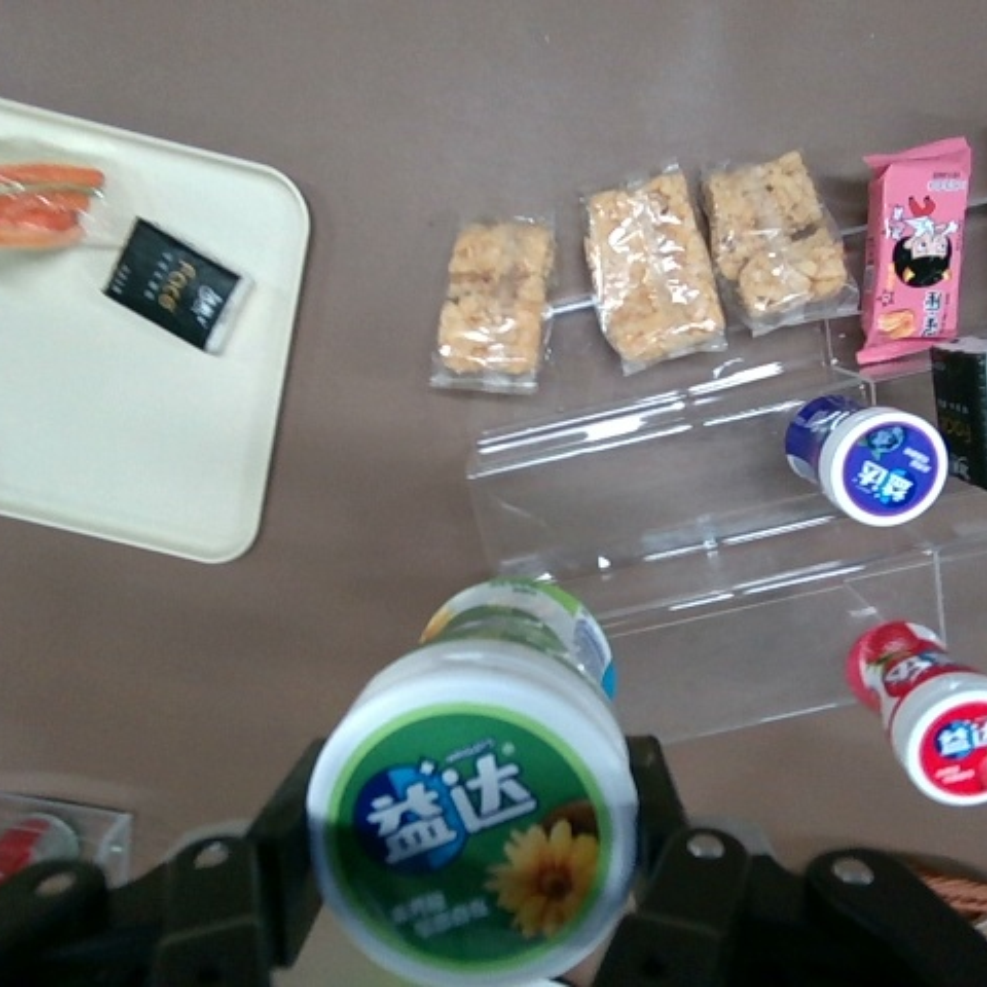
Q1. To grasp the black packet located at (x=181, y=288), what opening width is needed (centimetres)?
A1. Maybe 5.3 centimetres.

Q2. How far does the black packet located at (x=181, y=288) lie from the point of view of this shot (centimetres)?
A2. Close to 48.7 centimetres.

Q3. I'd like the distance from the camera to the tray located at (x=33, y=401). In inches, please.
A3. 21.0 inches.

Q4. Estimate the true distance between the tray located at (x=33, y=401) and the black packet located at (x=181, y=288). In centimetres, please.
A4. That's roughly 14.5 centimetres.

